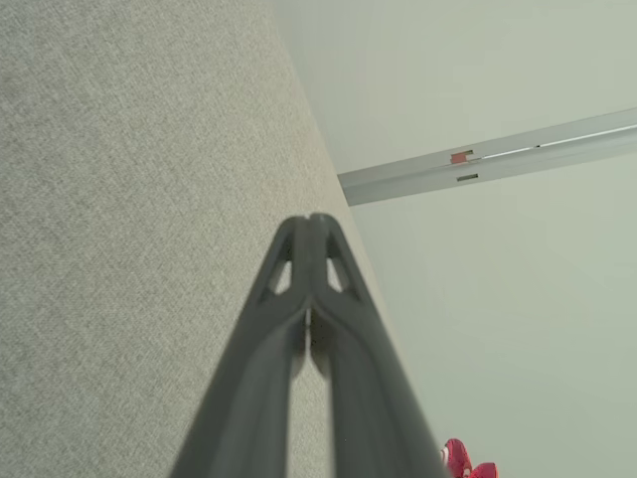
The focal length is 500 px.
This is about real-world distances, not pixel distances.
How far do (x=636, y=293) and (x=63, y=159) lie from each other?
0.970 metres

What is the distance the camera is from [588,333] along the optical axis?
957 mm

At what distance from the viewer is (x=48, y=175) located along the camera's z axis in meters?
0.175

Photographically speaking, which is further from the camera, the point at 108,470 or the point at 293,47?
the point at 293,47

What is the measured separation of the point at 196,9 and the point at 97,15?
9.3 cm

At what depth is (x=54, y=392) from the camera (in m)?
0.171

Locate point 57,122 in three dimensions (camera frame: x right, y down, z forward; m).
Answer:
(-0.101, -0.045, 0.181)

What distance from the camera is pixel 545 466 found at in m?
1.205

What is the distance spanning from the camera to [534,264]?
89.2cm

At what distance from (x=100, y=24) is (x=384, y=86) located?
59.0 cm

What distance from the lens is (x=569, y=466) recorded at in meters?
1.190

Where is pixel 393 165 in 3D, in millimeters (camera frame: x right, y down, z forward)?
(129, -126, 832)

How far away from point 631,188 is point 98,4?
2.683 feet

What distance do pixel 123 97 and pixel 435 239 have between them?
756 millimetres

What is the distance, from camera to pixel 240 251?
287mm

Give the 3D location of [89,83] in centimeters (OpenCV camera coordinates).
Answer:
(-9.7, -6.6, 19.7)

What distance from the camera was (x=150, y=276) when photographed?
217 millimetres

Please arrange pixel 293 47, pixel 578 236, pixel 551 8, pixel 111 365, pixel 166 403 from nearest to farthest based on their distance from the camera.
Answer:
pixel 111 365 → pixel 166 403 → pixel 551 8 → pixel 293 47 → pixel 578 236

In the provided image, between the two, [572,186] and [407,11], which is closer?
[407,11]

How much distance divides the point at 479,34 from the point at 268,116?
1.487 ft

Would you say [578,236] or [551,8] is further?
[578,236]

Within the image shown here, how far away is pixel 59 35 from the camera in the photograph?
0.187 meters

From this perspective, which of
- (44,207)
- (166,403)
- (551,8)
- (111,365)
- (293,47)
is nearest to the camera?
(44,207)
